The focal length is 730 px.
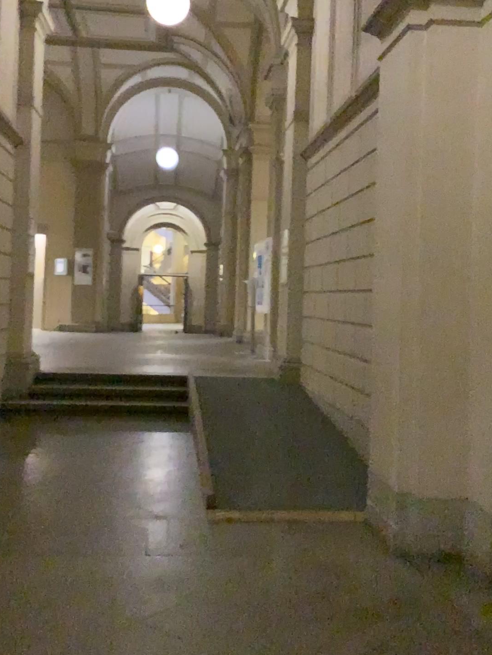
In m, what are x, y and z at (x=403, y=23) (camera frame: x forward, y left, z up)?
(4.07, -0.90, 1.72)

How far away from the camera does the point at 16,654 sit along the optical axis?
2759 millimetres

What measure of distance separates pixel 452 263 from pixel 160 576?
213 cm

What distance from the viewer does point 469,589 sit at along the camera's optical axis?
3546 millimetres

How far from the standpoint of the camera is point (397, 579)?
3.61 m

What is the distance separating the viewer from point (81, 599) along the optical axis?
3226 millimetres

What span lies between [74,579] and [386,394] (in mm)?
1890

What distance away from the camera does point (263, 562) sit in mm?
3767

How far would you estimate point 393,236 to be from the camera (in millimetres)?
4117

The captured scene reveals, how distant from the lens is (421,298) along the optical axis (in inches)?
156

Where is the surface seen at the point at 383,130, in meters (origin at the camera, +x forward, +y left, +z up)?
(4.21, -0.80, 1.15)

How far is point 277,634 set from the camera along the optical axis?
3.01m

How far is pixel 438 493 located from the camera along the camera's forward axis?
3.95 metres

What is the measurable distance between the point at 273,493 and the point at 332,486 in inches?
17.4

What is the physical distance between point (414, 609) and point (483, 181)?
2.03m

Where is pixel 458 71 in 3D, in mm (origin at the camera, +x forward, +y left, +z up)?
(3788, -1119, 1341)
